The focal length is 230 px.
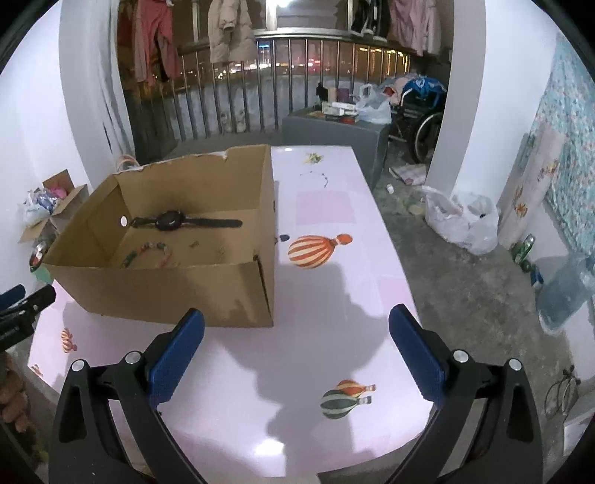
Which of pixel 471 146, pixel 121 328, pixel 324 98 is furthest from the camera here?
pixel 324 98

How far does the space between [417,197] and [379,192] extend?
0.846ft

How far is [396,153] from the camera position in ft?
5.14

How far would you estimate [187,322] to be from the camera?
0.289 feet

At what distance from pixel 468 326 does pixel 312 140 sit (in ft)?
3.84

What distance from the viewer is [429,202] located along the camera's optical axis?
106.6cm

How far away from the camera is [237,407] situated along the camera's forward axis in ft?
0.56

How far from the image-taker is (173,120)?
189.5 cm

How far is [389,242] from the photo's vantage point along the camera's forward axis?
322 millimetres

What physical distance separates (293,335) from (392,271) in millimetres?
155

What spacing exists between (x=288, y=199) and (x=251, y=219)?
8.2cm

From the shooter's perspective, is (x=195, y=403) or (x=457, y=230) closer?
(x=195, y=403)

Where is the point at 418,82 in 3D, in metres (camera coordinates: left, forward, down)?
(-0.813, 1.047, -1.074)

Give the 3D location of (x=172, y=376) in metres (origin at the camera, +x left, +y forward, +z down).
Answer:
(0.047, 0.068, 0.050)

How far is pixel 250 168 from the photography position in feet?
1.07

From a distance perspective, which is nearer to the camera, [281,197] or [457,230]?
[281,197]

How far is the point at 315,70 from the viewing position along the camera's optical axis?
167.1 centimetres

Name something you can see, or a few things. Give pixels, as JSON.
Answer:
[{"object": "thin chain", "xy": [325, 178]}]
